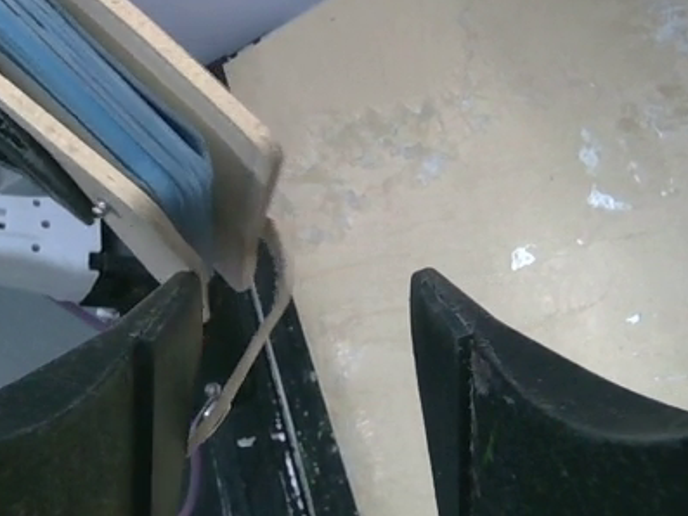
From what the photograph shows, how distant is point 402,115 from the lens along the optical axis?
58.8cm

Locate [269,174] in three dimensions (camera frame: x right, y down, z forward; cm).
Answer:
(-1.3, -1.4, 11.3)

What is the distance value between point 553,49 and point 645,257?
18.9cm

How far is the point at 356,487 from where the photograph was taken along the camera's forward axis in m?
0.502

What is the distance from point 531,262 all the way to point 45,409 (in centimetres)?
45.8

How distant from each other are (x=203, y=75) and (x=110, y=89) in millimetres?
21

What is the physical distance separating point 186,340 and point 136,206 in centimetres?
2.5

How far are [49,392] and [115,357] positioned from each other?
14mm

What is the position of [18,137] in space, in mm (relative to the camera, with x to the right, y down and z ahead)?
(-91, -34, 183)

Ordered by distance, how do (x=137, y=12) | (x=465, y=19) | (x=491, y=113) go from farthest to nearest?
(x=465, y=19) → (x=491, y=113) → (x=137, y=12)

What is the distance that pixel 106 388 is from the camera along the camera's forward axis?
0.083 m

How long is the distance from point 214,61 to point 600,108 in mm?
407

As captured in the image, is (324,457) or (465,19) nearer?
(324,457)

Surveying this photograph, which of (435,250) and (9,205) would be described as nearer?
(9,205)

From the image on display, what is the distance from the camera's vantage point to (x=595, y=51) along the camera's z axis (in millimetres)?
532

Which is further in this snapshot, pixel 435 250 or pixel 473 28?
pixel 473 28

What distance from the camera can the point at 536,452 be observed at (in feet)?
0.218

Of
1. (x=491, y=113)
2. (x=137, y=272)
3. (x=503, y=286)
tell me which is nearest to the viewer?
(x=137, y=272)

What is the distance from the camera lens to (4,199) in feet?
1.430

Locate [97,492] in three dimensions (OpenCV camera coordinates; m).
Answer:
(-0.027, 0.025, 0.074)

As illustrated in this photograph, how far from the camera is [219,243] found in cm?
14.6

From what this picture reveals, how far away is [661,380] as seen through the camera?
44.2 centimetres

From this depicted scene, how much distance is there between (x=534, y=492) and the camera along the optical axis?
0.068 metres
